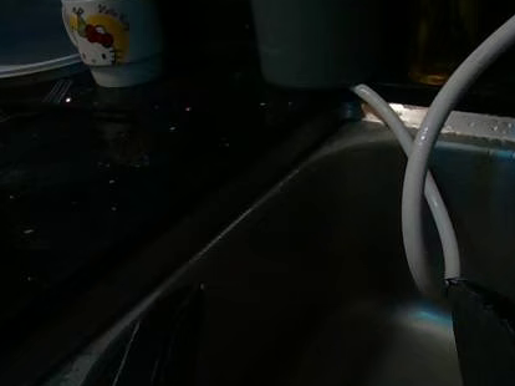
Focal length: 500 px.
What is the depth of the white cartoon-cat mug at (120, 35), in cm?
47.1
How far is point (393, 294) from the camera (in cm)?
47.4
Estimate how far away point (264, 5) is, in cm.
41.2
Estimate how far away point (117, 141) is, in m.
0.388
